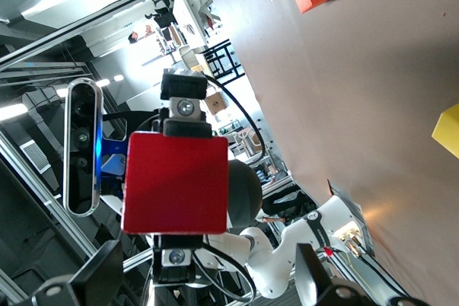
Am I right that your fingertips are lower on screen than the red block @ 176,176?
yes
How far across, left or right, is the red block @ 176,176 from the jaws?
1.5 centimetres left
